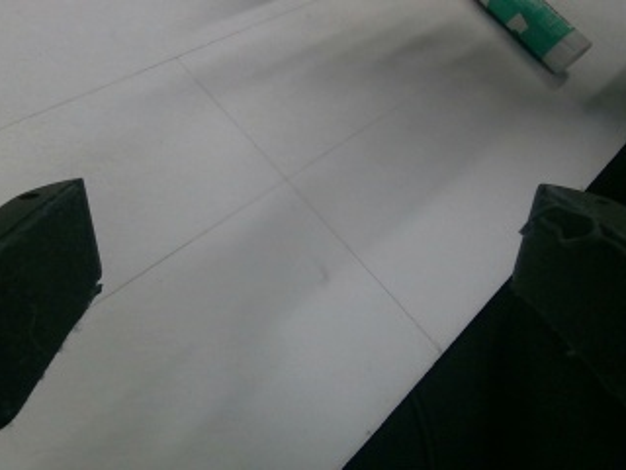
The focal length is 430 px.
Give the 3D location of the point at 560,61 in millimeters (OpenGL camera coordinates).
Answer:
(166, 117, -300)

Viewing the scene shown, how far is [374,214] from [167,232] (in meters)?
0.101

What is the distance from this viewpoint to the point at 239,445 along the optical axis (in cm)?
15.3

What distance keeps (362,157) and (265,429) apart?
0.466 feet

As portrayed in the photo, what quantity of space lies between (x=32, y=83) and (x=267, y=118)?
0.376 ft

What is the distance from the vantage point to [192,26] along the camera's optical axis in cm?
23.6

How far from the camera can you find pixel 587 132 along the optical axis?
0.970 ft

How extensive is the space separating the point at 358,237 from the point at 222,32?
5.64 inches

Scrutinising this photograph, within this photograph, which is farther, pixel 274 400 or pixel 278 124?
pixel 278 124

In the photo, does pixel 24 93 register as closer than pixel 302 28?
Yes

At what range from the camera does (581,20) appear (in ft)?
1.172

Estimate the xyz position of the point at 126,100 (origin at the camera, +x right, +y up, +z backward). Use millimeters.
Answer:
(-92, 66, -202)

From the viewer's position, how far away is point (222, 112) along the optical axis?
0.708ft

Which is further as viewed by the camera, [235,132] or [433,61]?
[433,61]

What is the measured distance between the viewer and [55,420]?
0.454 feet

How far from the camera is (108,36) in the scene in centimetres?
21.6

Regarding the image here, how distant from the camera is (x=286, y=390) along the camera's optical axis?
16.7cm

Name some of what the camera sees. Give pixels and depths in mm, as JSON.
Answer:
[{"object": "green-and-white tube", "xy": [538, 22], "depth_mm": 300}]
